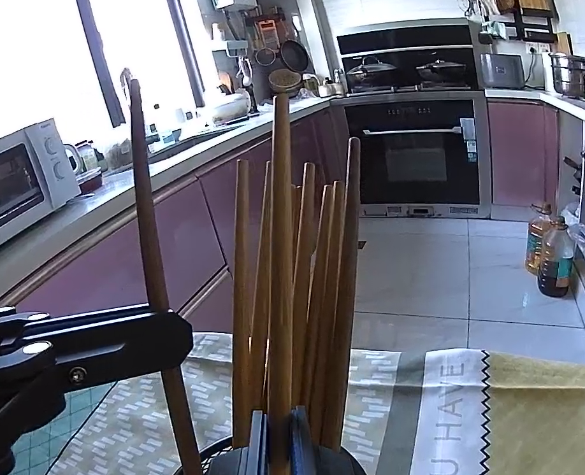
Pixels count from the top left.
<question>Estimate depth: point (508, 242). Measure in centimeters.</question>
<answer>About 192 cm.</answer>
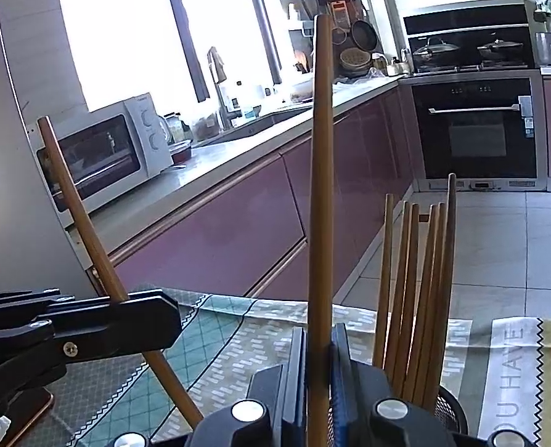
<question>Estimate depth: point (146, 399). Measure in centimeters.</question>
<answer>About 38 cm.</answer>
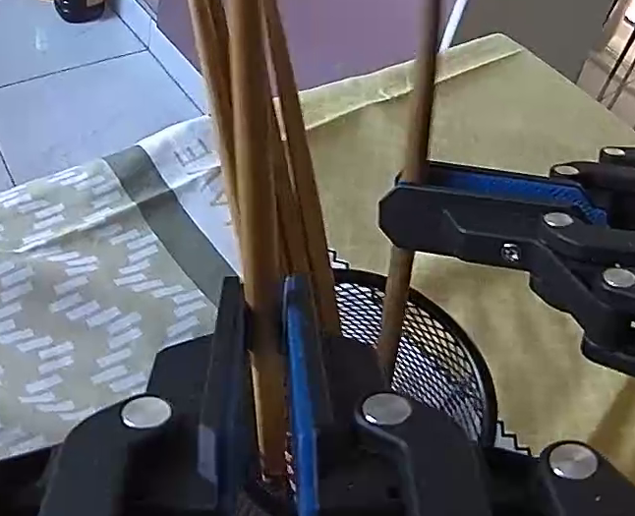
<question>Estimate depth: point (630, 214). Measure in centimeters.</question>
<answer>About 16 cm.</answer>
